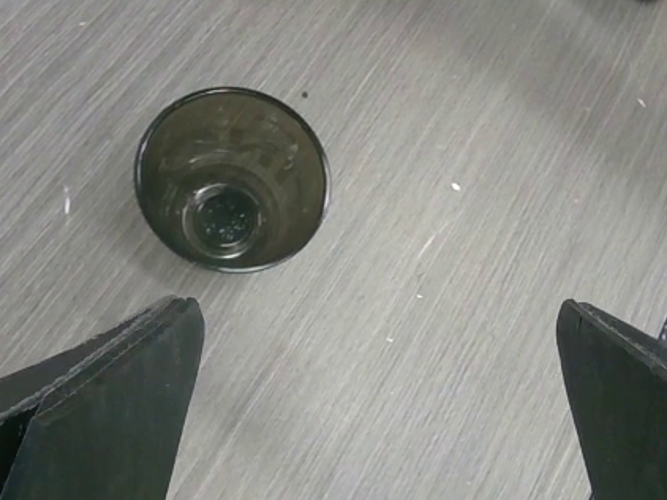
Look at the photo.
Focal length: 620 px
1. Tell me the along-axis distance from the gripper's tips to the glossy black cup at (229, 165).
18.7 centimetres
2. How far should you strafe to line up with the glossy black cup at (229, 165)?
left by 9.1 centimetres
